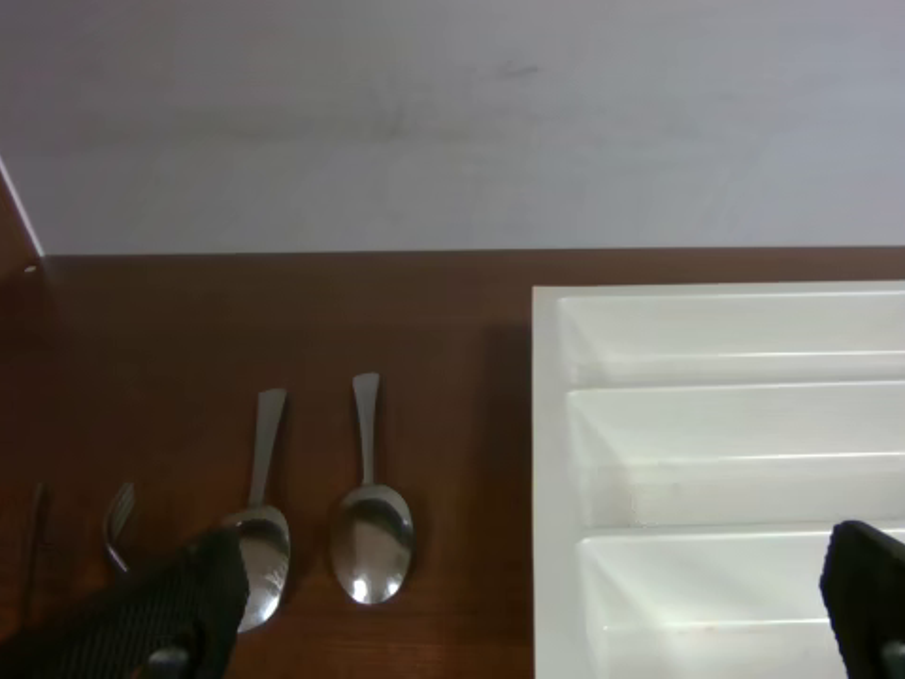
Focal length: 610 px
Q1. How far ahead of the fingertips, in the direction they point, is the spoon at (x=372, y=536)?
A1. 15.4 centimetres

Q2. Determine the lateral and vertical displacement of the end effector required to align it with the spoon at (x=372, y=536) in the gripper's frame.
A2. 8.1 centimetres to the left, 14.4 centimetres down

